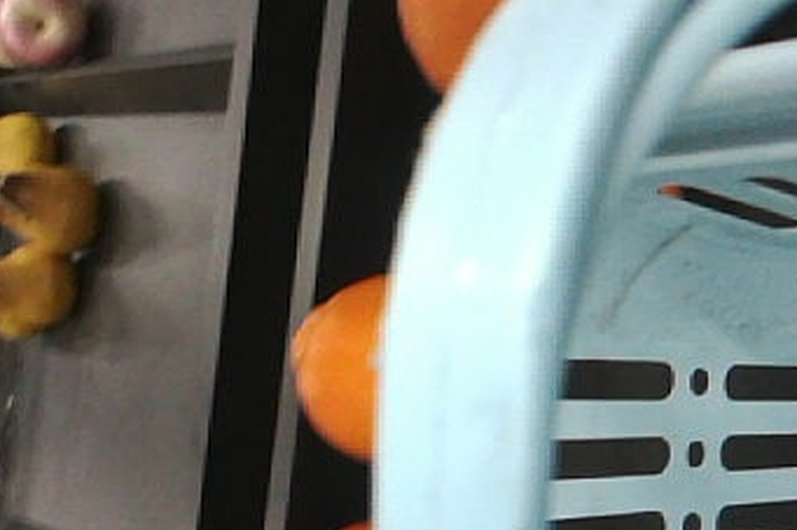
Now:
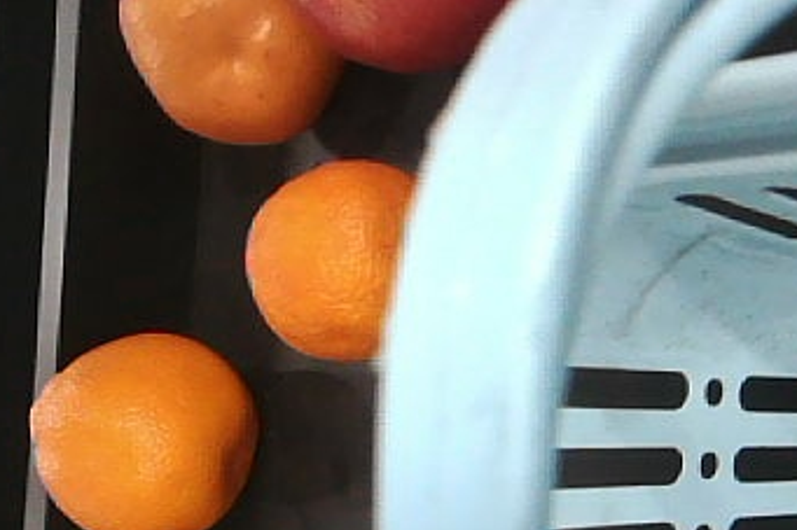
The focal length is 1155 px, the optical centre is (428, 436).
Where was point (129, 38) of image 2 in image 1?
[407, 14]
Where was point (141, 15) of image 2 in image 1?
out of view
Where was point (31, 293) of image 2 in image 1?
[279, 241]
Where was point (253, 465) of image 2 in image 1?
hidden
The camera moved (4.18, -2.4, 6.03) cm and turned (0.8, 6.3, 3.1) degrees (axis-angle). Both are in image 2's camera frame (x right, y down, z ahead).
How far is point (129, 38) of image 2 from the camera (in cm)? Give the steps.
Match in image 1: (407, 14)
Lens distortion: small
With the camera's turn undone = (407, 14) rotated by (-0.8, -6.3, -3.1) degrees = (257, 34)
Disparity in x = 257 - 129 = 128 px
Pixels from centre = 257 - 428 = -171 px
Depth = (focal length * move right - pixels from centre * move ahead) / disparity = (1155 * 4.18 - (-171) * 6.03) / 128 = (4827.9 - (-1031.13)) / 128 = 5859.03 / 128 = 45.8 cm
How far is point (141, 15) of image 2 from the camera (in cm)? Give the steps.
Match in image 1: out of view, so can't triangulate
Depth ~ 44.6 cm
